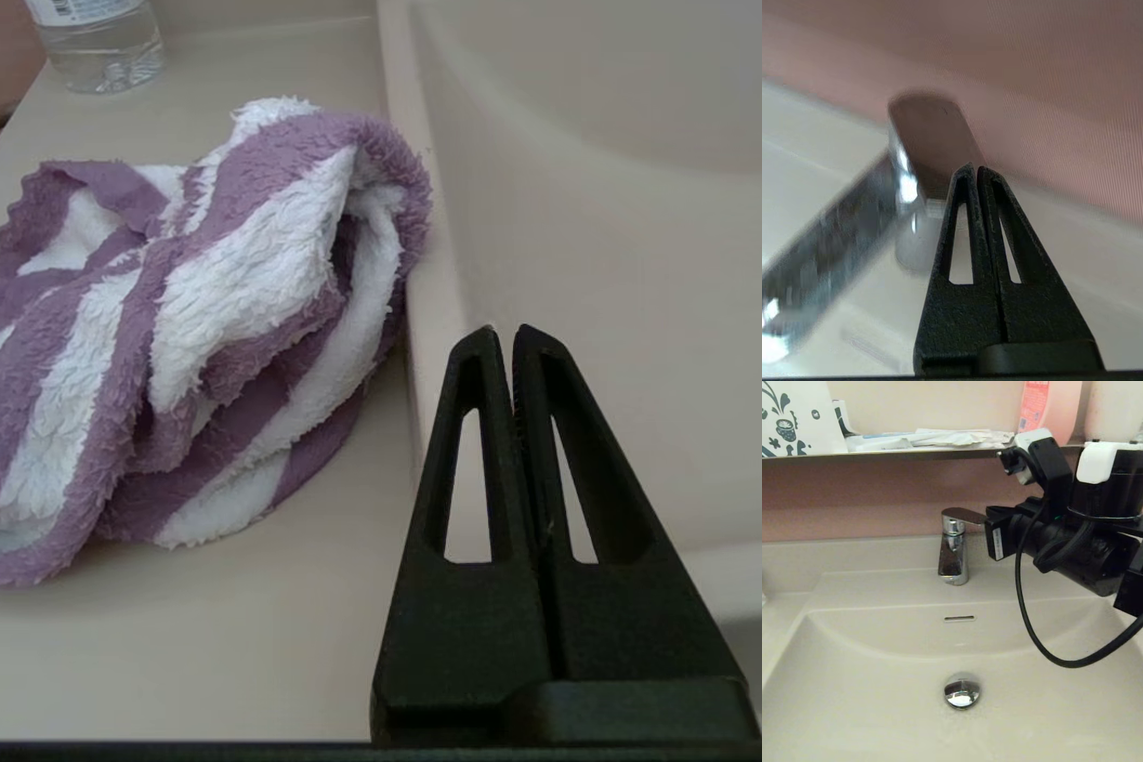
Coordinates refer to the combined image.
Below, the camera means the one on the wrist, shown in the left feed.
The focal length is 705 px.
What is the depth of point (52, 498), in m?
0.18
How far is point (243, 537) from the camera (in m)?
0.21
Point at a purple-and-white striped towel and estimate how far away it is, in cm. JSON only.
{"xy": [184, 329], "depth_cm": 15.2}
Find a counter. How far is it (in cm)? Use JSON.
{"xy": [75, 652], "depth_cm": 19.3}
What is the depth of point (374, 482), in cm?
22.5
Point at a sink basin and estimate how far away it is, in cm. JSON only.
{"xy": [724, 340], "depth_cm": 32.0}
